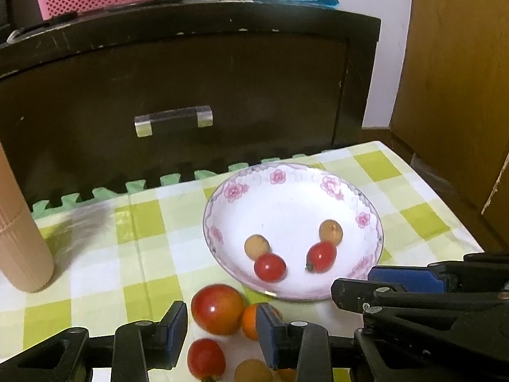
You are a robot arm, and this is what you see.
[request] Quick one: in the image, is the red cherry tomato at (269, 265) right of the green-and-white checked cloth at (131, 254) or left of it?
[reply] right
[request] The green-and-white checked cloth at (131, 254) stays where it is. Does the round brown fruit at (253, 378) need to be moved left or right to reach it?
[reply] left
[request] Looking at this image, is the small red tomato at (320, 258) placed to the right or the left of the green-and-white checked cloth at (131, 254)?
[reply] right
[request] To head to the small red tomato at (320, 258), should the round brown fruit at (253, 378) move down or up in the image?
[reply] up
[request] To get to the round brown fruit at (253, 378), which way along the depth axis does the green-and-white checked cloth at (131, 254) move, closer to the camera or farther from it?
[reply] closer
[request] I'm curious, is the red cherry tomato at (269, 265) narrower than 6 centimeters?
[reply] yep
